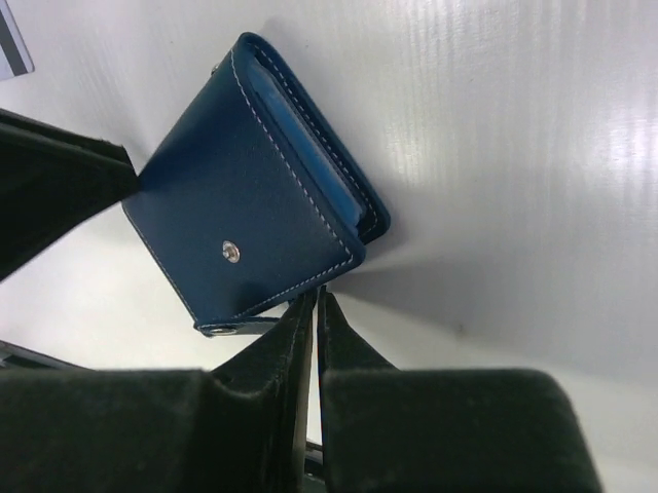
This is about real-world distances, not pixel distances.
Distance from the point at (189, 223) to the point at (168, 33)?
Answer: Around 6.8 cm
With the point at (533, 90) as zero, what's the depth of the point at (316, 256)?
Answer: Around 2.6 cm
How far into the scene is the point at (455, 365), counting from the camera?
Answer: Around 14.5 cm
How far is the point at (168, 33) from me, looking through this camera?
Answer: Around 14.2 cm
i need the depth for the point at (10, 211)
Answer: Around 13.0 cm
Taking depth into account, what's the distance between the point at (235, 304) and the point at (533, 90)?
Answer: Around 12.1 cm
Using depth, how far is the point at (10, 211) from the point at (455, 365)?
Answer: Around 16.0 cm
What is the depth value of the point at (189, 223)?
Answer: Around 15.4 cm
